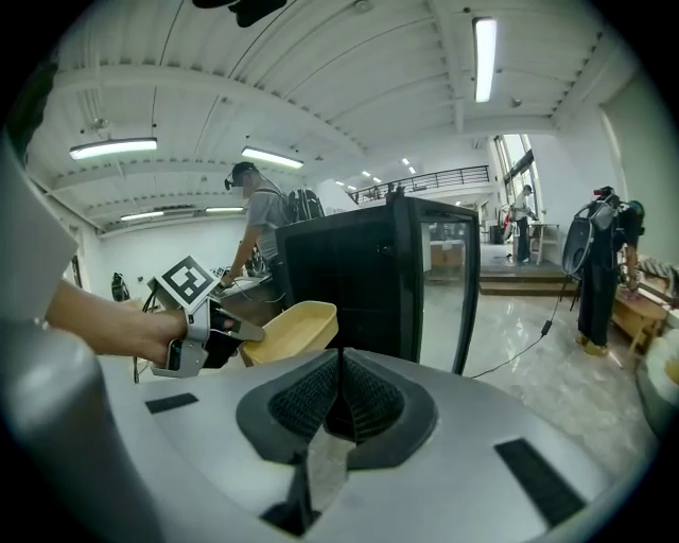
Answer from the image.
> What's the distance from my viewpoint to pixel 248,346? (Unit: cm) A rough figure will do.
23
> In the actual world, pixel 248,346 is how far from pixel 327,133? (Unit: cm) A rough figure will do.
301
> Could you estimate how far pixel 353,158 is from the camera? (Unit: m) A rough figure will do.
3.10
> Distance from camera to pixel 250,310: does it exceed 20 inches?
yes
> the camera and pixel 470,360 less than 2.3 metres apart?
yes
